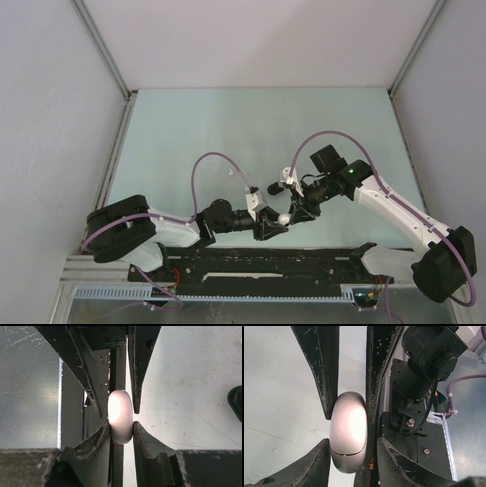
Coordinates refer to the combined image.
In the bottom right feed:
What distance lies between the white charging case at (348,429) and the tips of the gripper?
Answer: 40 millimetres.
